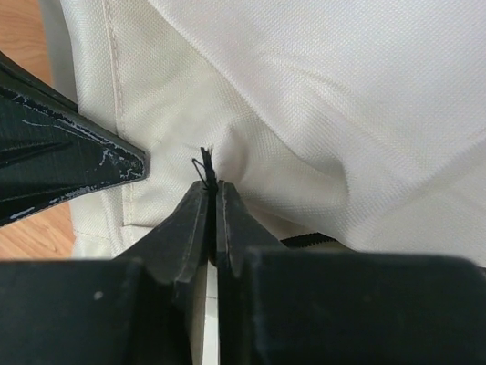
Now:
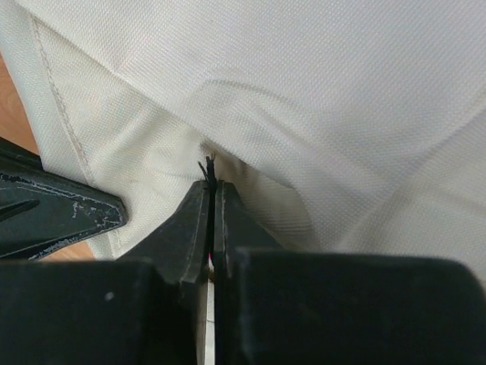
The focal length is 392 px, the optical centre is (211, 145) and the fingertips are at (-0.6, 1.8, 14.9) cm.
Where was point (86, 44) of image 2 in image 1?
out of view
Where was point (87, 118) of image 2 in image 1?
[136, 68]
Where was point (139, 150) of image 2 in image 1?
[178, 108]
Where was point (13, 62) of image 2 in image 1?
[69, 1]
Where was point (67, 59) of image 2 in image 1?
[129, 7]
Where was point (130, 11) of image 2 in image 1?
out of view
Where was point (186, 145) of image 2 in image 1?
[226, 111]
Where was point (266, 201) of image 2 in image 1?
[296, 180]
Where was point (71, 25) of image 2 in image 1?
out of view
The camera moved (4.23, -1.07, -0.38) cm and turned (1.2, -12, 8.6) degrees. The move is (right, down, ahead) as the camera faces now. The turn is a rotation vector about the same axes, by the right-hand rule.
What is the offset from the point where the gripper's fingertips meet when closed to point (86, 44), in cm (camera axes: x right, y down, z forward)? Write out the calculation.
Same point in image 1: out of view, so can't triangulate
Depth ≈ 13.4 cm
Right of the camera = (x - centre x) × depth / focal length = (86 - 211) × 13.4 / 392 = -4.3 cm
Down from the camera = (y - centre y) × depth / focal length = (44 - 145) × 13.4 / 392 = -3.5 cm
Offset = (right, down, depth) - fingertips = (-4.3, -3.5, 13.4) - (-0.6, 1.8, 14.9) = (-3.7, -5.3, -1.5) cm
Between the fingers? no
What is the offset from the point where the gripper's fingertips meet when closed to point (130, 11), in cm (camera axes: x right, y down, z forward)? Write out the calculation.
Same point in image 1: out of view, so can't triangulate
Depth ≈ 12.9 cm
Right of the camera = (x - centre x) × depth / focal length = (130 - 211) × 12.9 / 392 = -2.7 cm
Down from the camera = (y - centre y) × depth / focal length = (11 - 145) × 12.9 / 392 = -4.4 cm
Offset = (right, down, depth) - fingertips = (-2.7, -4.4, 12.9) - (-0.6, 1.8, 14.9) = (-2.1, -6.2, -2.0) cm
Between the fingers? no
